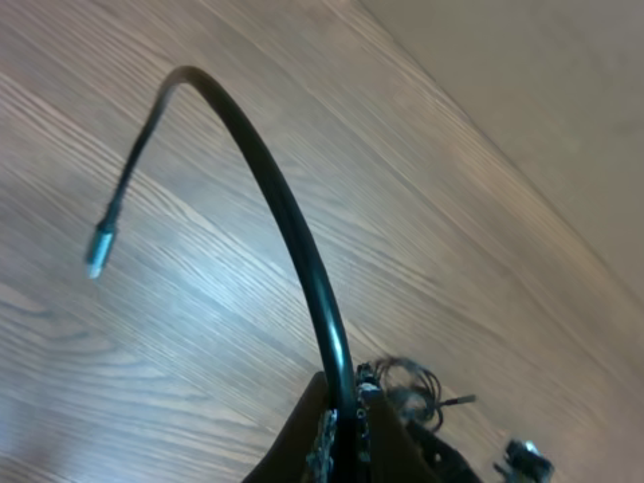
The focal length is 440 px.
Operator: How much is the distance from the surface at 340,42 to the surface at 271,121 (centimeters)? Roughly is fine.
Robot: 16 centimeters
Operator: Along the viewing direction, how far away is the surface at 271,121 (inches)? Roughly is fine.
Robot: 21 inches
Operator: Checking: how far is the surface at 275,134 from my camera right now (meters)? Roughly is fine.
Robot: 0.54 meters
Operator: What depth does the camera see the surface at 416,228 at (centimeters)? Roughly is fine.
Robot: 62 centimeters
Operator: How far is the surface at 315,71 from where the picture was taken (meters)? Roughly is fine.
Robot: 0.57 meters
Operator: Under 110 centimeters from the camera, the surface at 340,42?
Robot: yes
